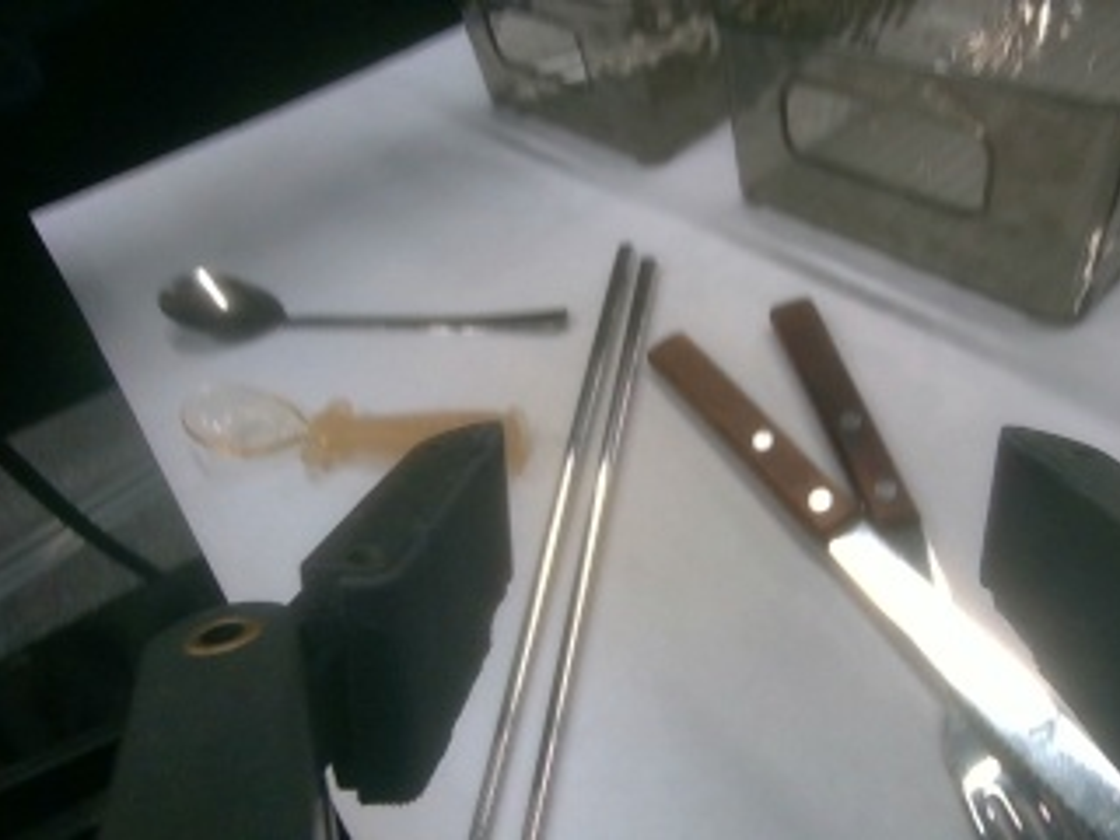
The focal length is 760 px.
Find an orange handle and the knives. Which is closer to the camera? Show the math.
Orange handle: at (351, 428), depth: about 25.6 cm
Knives: at (813, 463), depth: about 21.4 cm
Comparison: 21.4 < 25.6
Closer to the camera: knives
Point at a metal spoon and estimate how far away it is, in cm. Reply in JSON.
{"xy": [271, 313], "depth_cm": 32.3}
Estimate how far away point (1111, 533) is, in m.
0.077
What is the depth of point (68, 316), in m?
1.166
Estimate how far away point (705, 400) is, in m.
0.239
